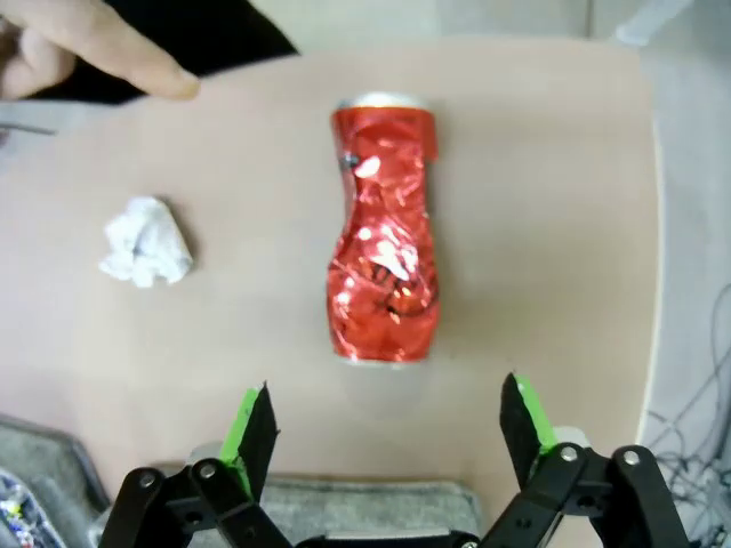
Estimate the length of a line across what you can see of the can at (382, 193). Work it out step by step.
Real size ≈ 12.4 cm
Opposite edges: (382, 93), (382, 361)
Apparent size = 361 - 93 = 268 px
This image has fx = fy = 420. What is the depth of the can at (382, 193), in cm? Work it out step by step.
Distance = focal length * real size / apparent size = 420 * 12.4 / 268 = 19.4 cm
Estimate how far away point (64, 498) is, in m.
0.28
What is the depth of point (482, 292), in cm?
22.3
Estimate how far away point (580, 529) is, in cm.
24.0
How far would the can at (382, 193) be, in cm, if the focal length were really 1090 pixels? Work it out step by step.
Distance = focal length * real size / apparent size = 1090 * 12.4 / 268 = 50.4 cm
